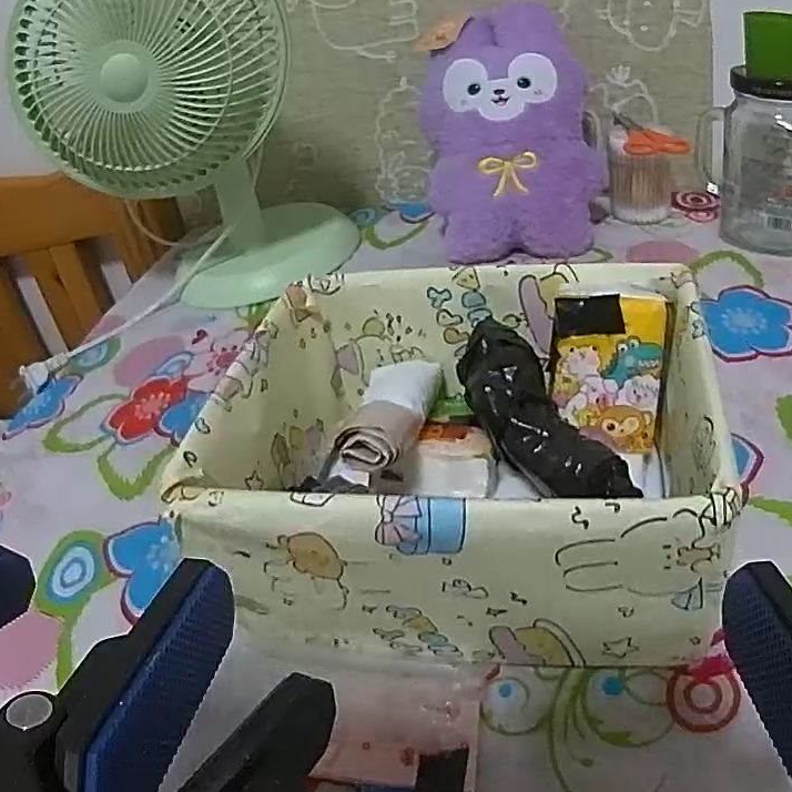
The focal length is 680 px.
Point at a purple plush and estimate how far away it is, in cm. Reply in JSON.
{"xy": [515, 176], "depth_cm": 49.9}
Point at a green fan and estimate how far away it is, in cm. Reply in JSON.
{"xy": [145, 41], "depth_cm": 36.6}
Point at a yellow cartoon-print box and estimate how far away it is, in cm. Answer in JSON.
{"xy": [423, 577], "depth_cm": 21.7}
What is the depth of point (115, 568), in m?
0.32
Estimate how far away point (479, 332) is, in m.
0.30
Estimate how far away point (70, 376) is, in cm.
48.1
